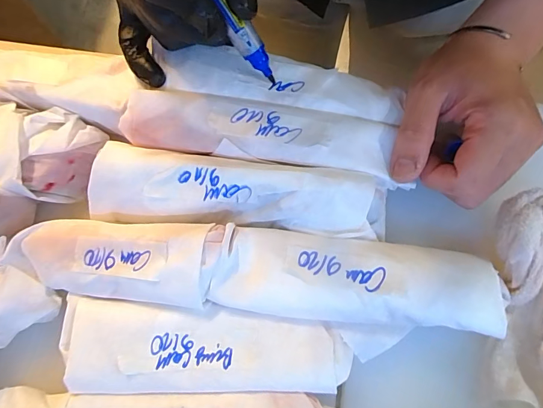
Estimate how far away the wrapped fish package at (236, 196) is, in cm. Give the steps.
Edges: (88, 181), (385, 201)
True size ≈ 19.8 cm
Apparent size = √((385 − 88)² + (201 − 181)²) = 298 px
Focal length ≈ 350 px
Distance = focal length × true size ÷ apparent size = 350 × 19.8 ÷ 298 = 23.3 cm
